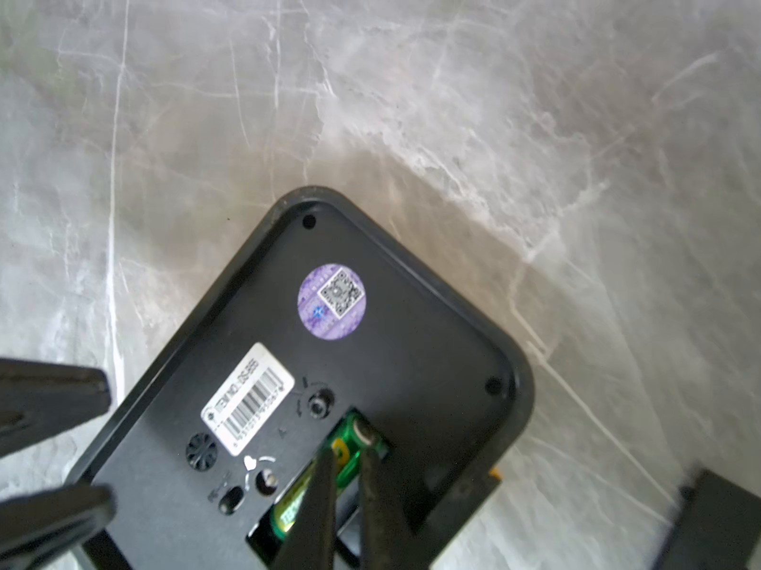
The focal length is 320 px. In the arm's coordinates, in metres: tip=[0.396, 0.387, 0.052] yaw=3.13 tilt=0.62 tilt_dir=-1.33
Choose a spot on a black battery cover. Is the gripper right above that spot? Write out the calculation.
Black battery cover: at (712, 523)
Where the gripper would land: (348, 463)
Gap right in the picture ≈ 0.118 m
Gap up in the picture ≈ -0.021 m
Picture right, in the arm's axes = (cos(yaw), sin(yaw)) = (cos(3.13), sin(3.13)) = (-1.000, 0.012)
Picture up, in the arm's axes = (-sin(yaw), cos(yaw)) = (-0.012, -1.000)
Move = gap right * picture right + gap up * picture up = 0.118 * (-1.000, 0.012) + (-0.021) * (-0.012, -1.000) = (-0.118, 0.022) m
Goal = tip + move = (0.396, 0.387) + (-0.118, 0.022) = (0.278, 0.409) m
Length of the move = sqrt((-0.118)^2 + 0.022^2) = 0.120 m
Lined up (within 0.02 m)? 0.120 >= 0.02, so no
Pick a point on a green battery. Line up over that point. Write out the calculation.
Green battery: at (358, 438)
Where the gripper would land: (348, 463)
Gap right in the picture ≈ 0.003 m
Gap up in the picture ≈ 0.007 m
Picture right, in the arm's axes = (cos(yaw), sin(yaw)) = (cos(3.13), sin(3.13)) = (-1.000, 0.012)
Picture up, in the arm's axes = (-sin(yaw), cos(yaw)) = (-0.012, -1.000)
Move = gap right * picture right + gap up * picture up = 0.003 * (-1.000, 0.012) + 0.007 * (-0.012, -1.000) = (-0.003, -0.007) m
Goal = tip + move = (0.396, 0.387) + (-0.003, -0.007) = (0.393, 0.380) m
Length of the move = sqrt((-0.003)^2 + (-0.007)^2) = 0.008 m
Lined up before the move (within 0.02 m)? 0.008 < 0.02, so yes
